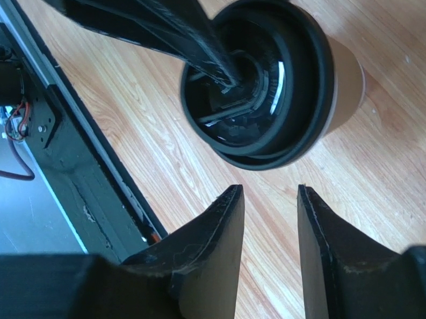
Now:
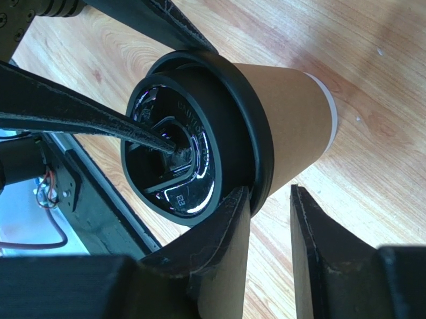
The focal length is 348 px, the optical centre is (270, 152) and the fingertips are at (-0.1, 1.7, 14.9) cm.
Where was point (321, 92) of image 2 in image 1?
[361, 74]
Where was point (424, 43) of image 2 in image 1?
out of view
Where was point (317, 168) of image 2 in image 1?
[325, 147]
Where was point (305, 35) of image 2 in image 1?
[343, 28]
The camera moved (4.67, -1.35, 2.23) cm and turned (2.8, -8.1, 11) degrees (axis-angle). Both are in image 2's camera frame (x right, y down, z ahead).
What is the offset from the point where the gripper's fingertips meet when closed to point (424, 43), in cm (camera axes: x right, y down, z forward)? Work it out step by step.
In image 1: out of view, so can't triangulate
Depth by eye ≈ 17.7 cm
Right of the camera = (x − centre x) × depth / focal length = (424 − 270) × 17.7 / 348 = 7.8 cm
Down from the camera = (y − centre y) × depth / focal length = (43 − 152) × 17.7 / 348 = -5.5 cm
From the fingertips = (right, down, depth) − fingertips = (7.8, -5.5, 17.7) − (-0.1, 1.7, 14.9) = (7.9, -7.2, 2.8) cm
Between the fingers? no
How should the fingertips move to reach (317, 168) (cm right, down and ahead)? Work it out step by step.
In image 1: (325, 147)
Lens distortion: small
Without the rotation = (325, 147) rotated by (-2.8, 8.1, -11) degrees = (376, 148)
Disparity in x = 376 − 317 = 59 px
Pixels from centre = 376 − 270 = 106 px
Depth = (focal length × move right − pixels from centre × move ahead) / disparity = (348 × 4.67 − 106 × 2.23) / 59 = (1625.16 − 236.38) / 59 = 1388.78 / 59 = 23.5 cm
Right of the camera = (x − centre x) × depth / focal length = (317 − 270) × 23.5 / 348 = 3.2 cm
Down from the camera = (y − centre y) × depth / focal length = (168 − 152) × 23.5 / 348 = 1.1 cm
From the fingertips = (right, down, depth) − fingertips = (3.2, 1.1, 23.5) − (-0.1, 1.7, 14.9) = (3.3, -0.6, 8.6) cm
Between the fingers? no
